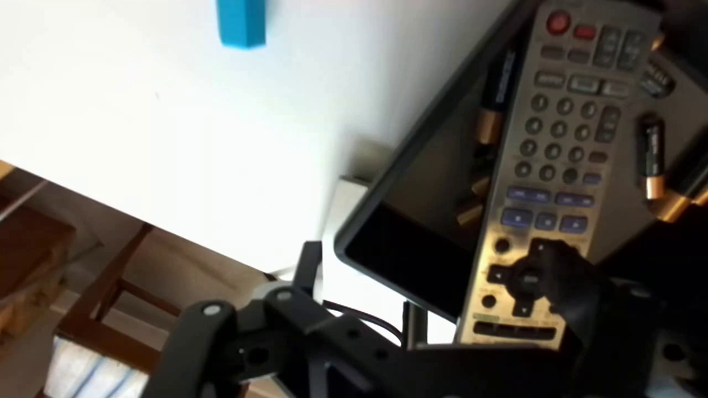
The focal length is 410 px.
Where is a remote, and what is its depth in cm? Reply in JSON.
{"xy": [593, 35], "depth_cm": 14.7}
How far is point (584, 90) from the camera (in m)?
0.153
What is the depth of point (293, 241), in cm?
30.2
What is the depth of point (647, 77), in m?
0.170
